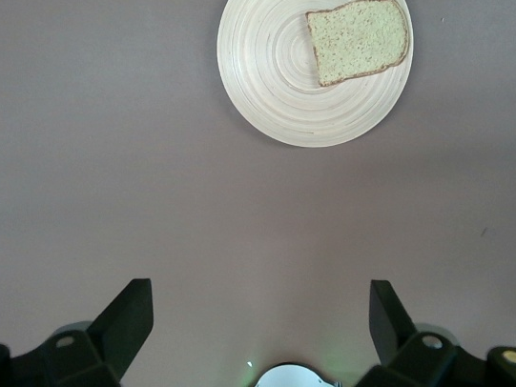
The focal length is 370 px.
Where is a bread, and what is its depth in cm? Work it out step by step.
Position in the image: (359, 36)
Edges: (314, 49), (407, 26)
Size in pixels = √((407 − 314)² + (49 − 26)²) = 96 px
True size ≈ 14.0 cm
Distance = focal length × true size / size in pixels = 370 × 14.0 / 96 = 54.0 cm
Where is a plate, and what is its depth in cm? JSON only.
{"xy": [265, 52], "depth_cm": 59.7}
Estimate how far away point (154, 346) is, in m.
0.74
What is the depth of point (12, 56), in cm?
61.8
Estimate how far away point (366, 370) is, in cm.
73.3
